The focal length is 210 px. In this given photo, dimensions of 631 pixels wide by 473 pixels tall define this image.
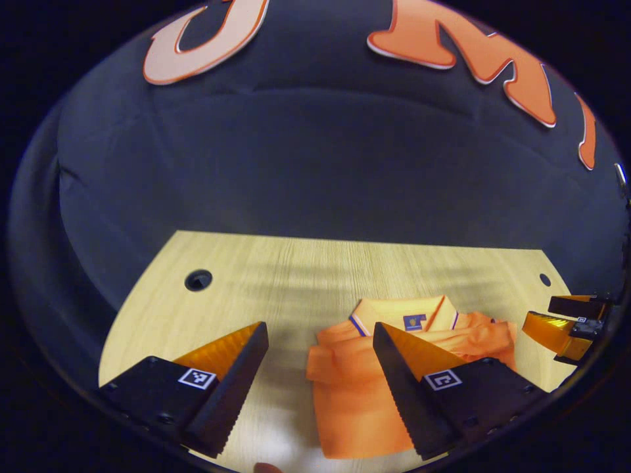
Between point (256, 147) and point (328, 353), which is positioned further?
point (256, 147)

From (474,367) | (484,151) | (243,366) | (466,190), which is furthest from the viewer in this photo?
(466,190)

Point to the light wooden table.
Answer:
(294, 276)

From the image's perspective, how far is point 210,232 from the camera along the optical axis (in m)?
0.405

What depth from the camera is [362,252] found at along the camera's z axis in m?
0.412

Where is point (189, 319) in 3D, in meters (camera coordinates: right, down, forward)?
(-0.200, 0.146, 0.265)

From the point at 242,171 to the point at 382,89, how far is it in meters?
0.254

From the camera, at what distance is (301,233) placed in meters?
0.418

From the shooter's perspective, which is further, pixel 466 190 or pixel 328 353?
pixel 466 190

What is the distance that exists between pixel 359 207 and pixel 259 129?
0.728ft

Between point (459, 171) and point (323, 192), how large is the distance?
23.1 cm

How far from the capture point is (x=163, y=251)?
387 mm

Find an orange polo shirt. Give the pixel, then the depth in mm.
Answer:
(353, 387), 191 mm

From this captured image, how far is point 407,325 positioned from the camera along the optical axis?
268 millimetres

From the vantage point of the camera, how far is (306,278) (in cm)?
35.4

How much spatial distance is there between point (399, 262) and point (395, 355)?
1.045 feet

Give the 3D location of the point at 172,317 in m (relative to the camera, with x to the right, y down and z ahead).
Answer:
(-0.235, 0.148, 0.261)

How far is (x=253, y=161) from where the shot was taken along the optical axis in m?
0.303

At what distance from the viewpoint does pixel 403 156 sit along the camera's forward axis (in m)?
0.270
